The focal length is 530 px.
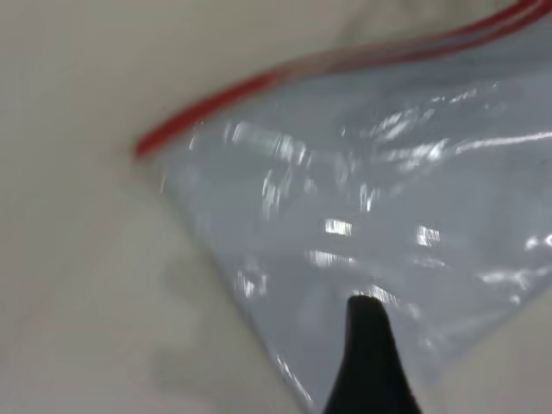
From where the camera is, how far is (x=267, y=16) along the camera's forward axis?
0.36 m

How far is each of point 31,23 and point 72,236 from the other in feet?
0.48

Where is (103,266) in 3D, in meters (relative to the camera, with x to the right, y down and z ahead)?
(-0.114, 0.034, 0.341)

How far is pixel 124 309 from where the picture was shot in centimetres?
33.8

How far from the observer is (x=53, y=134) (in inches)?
13.74

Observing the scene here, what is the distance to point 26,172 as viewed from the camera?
34.5 cm

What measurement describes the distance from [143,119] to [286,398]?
8.00 inches

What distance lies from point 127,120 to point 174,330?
142 millimetres

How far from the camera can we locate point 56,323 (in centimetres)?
33.4

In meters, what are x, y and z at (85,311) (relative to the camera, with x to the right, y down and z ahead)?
(-0.124, 0.062, 0.336)

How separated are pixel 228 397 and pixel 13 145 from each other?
0.21 metres

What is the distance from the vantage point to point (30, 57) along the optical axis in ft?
1.16

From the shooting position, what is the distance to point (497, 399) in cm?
34.8

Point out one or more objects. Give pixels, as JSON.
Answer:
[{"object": "red zipper", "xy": [258, 86]}, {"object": "bag", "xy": [387, 216]}]

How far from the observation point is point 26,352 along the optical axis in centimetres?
33.0
